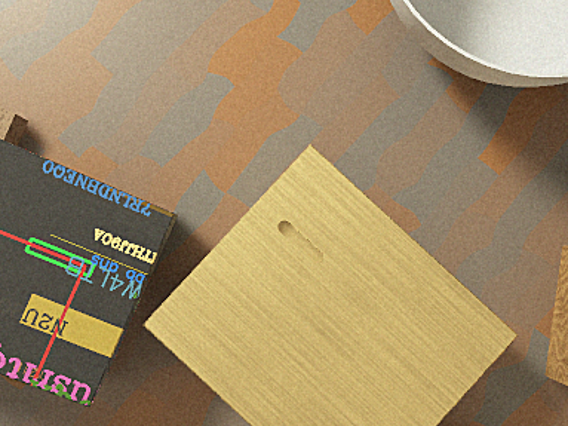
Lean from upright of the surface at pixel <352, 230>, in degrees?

90°

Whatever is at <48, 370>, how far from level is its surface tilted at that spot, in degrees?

10°

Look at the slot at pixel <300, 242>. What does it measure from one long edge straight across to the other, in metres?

0.005 meters

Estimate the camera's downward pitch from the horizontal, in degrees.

85°

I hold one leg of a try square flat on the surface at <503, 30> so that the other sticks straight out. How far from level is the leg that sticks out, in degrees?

90°

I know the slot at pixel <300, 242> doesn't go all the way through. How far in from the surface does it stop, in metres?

0.003 meters

